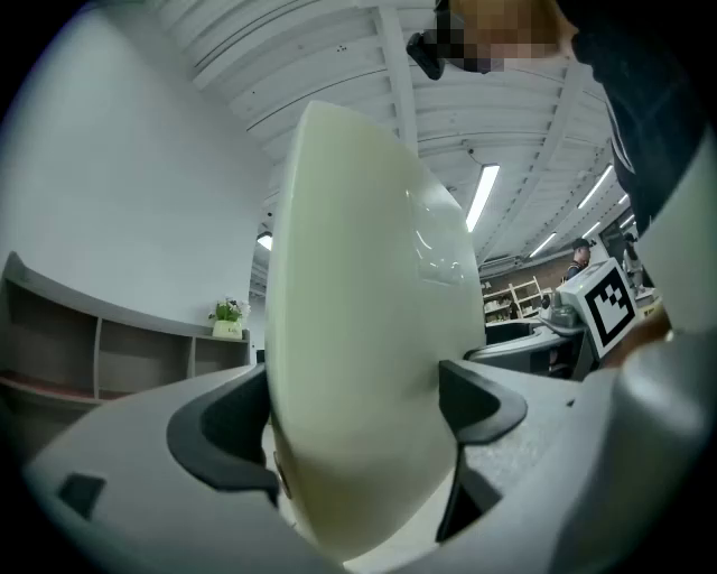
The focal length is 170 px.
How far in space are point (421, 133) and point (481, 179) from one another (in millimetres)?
932

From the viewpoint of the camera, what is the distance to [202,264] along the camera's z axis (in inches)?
25.63

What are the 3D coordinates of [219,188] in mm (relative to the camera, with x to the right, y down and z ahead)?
(-885, -604, 794)

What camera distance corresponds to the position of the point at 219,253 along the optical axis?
2.492 ft

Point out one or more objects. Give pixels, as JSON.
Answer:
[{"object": "case", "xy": [359, 335]}]

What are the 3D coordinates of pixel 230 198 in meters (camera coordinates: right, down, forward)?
(-0.851, -0.564, 0.880)

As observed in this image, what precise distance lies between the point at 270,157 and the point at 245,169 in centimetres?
56.2

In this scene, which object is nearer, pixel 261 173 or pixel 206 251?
pixel 206 251

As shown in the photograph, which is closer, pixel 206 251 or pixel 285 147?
pixel 206 251

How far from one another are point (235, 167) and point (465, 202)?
3410 mm

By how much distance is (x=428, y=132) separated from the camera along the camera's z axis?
60.91 inches

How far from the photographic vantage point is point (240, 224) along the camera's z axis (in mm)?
945

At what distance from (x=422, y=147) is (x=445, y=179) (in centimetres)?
73.2

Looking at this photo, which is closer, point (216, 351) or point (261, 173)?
point (216, 351)

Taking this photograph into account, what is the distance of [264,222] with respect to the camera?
2296mm

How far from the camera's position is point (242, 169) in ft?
3.317

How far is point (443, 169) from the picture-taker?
2070 mm

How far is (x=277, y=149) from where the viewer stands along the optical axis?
4.487ft
